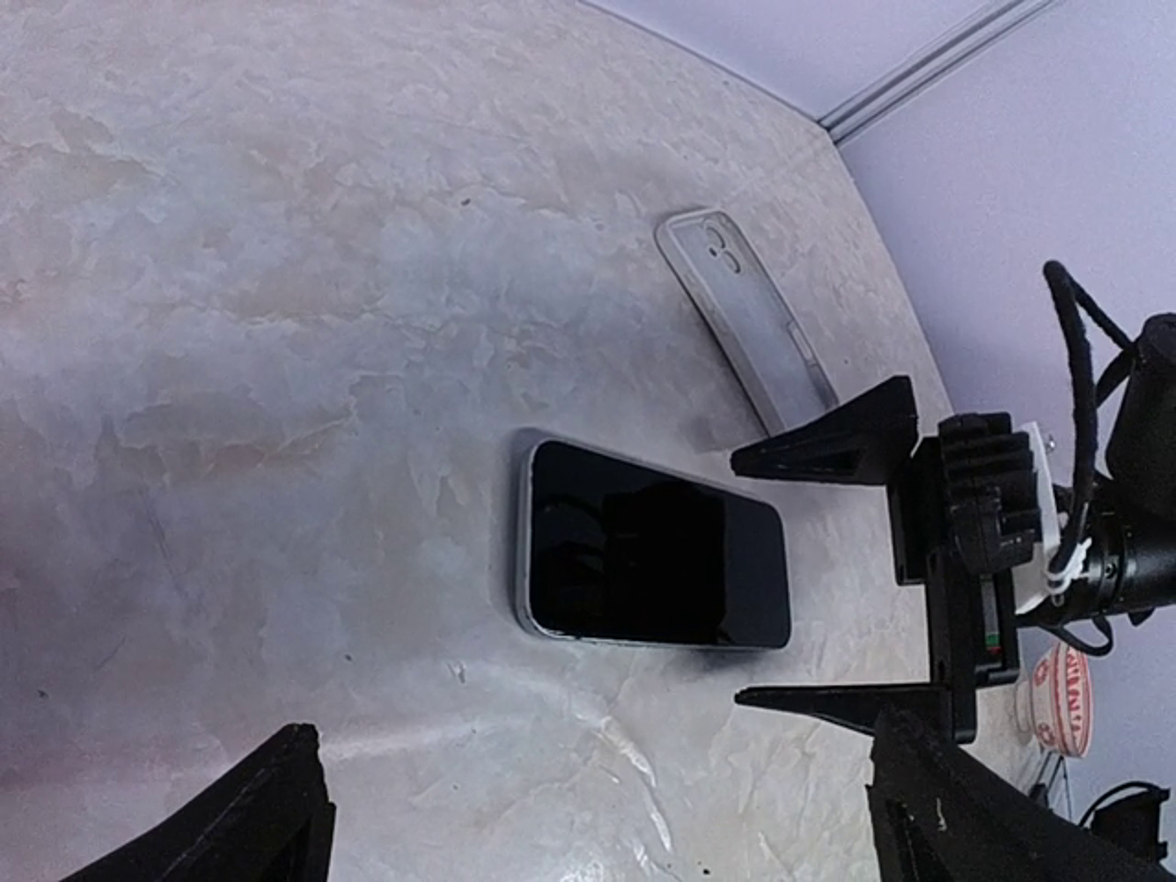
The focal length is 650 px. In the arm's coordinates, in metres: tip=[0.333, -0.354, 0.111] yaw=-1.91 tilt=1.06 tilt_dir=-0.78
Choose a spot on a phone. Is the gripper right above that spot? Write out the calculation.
Phone: at (638, 552)
Going straight down, the gripper lands at: (380, 745)
Gap right in the image ≈ 0.092 m
Gap up in the image ≈ 0.074 m
Image right, in the arm's axes = (cos(yaw), sin(yaw)) = (cos(-1.91), sin(-1.91)) = (-0.333, -0.943)
Image up, in the arm's axes = (-sin(yaw), cos(yaw)) = (0.943, -0.333)
Move = gap right · image right + gap up · image up = 0.092 · (-0.333, -0.943) + 0.074 · (0.943, -0.333) = (0.039, -0.111) m
Goal = tip + move = (0.333, -0.354) + (0.039, -0.111) = (0.372, -0.465) m
Length of the move = √(0.039² + (-0.111)²) = 0.118 m
Lined up (within 0.02 m)? 0.118 ≥ 0.02, so no
